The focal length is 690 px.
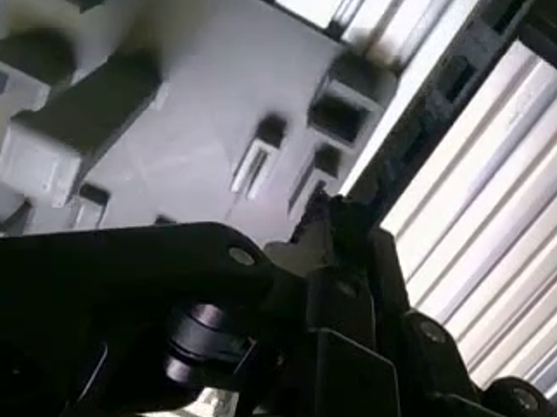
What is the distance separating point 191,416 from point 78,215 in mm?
175

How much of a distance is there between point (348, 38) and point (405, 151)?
0.232 m

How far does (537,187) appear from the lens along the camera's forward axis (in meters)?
0.397

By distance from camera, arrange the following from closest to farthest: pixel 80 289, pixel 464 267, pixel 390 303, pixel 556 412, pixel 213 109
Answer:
pixel 80 289 → pixel 556 412 → pixel 390 303 → pixel 213 109 → pixel 464 267

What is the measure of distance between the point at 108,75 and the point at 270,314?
0.275 meters

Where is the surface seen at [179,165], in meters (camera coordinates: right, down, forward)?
(-0.057, -0.024, 0.405)

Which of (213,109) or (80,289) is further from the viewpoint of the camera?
(213,109)

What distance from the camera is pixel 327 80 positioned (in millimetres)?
365

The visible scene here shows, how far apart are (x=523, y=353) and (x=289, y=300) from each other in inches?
14.96

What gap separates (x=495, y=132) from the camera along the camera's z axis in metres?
0.386

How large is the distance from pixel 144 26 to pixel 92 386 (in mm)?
311

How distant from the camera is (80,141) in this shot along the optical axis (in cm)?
26.6

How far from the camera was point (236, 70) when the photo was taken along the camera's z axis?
38.2 centimetres

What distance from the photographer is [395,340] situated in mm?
119

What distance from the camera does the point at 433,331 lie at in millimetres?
121

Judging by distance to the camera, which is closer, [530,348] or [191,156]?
[191,156]

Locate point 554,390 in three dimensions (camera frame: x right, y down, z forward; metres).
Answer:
(0.193, 0.126, 0.455)

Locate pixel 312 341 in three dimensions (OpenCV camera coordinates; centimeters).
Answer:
(0.5, 1.9, 9.5)

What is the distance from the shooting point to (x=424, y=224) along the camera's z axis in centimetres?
41.3

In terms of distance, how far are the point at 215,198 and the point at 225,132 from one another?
0.041m

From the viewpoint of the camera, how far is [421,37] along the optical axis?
1.214 ft

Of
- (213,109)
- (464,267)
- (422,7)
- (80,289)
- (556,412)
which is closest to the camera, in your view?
(80,289)

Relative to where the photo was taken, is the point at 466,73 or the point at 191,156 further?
the point at 191,156
